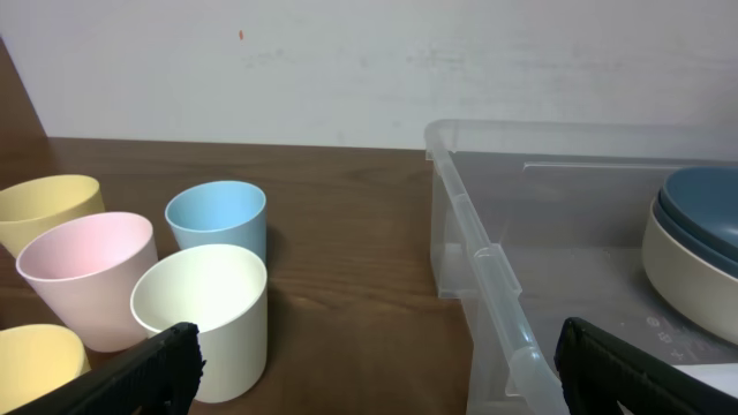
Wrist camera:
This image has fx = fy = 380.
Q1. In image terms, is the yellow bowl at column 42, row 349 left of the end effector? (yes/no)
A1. Yes

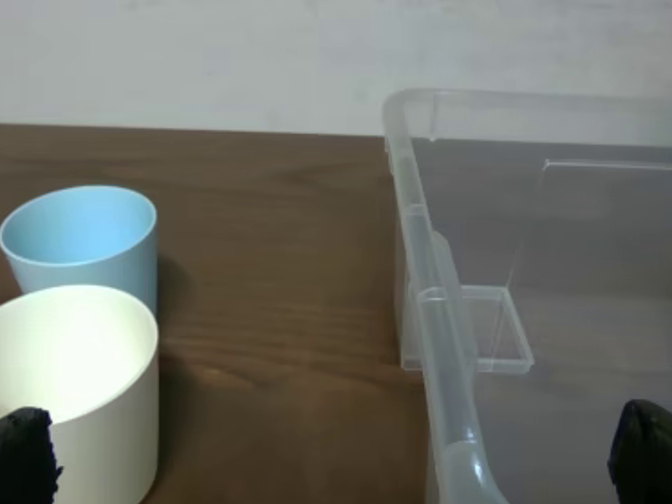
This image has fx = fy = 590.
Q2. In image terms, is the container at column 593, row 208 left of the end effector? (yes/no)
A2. No

